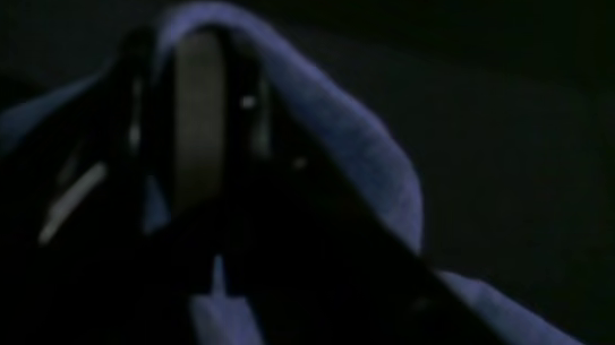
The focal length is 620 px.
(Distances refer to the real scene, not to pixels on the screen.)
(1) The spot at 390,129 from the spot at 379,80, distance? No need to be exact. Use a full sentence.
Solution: From the spot at 390,129 to the spot at 379,80 it is 1in.
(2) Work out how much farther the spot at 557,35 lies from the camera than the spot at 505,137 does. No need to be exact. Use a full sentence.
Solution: Seen from the camera, the spot at 557,35 lies further off than the spot at 505,137 by about 2in.
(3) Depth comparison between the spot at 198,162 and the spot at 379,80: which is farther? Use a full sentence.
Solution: Between the spot at 198,162 and the spot at 379,80, the greater distance from the camera belongs to the spot at 379,80.
